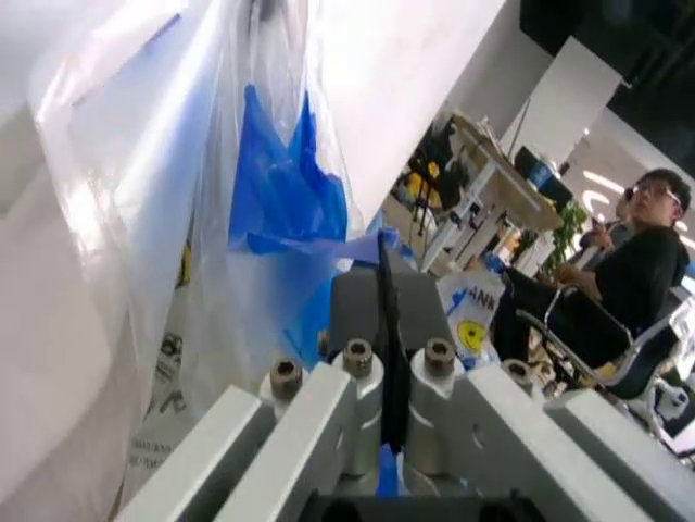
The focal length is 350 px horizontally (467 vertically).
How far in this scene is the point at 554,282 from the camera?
5.762 feet

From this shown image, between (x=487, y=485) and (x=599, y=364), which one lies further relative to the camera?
(x=599, y=364)

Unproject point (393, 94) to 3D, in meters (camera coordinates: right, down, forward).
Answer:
(0.069, -0.185, 0.507)

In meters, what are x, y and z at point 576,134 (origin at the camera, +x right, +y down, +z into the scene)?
(2.973, -1.263, 4.506)

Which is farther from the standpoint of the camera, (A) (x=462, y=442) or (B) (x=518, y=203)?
(B) (x=518, y=203)

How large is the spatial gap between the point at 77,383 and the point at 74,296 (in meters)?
0.038

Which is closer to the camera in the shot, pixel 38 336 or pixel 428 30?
pixel 38 336

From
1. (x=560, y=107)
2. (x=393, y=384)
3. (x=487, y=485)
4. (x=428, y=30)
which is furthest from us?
(x=560, y=107)

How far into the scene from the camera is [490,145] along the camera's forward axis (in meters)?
1.724

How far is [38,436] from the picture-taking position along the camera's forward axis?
0.204m

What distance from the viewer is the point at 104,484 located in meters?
0.234

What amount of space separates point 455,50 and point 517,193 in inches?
55.46

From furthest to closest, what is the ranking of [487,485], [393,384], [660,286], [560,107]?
1. [560,107]
2. [660,286]
3. [393,384]
4. [487,485]

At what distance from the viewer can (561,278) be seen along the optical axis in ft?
5.901

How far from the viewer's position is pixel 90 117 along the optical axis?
0.562ft

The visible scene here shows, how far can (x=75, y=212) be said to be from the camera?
170 mm

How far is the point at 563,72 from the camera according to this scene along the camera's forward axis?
4.539 metres

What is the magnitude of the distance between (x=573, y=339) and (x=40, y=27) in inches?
78.92

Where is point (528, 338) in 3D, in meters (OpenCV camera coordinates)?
(0.936, 0.283, 1.798)

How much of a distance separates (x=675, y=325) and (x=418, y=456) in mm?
2007

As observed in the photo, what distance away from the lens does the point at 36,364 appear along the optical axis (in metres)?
0.199

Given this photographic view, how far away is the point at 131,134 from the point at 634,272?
2.028 metres

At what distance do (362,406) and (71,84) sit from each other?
191 mm
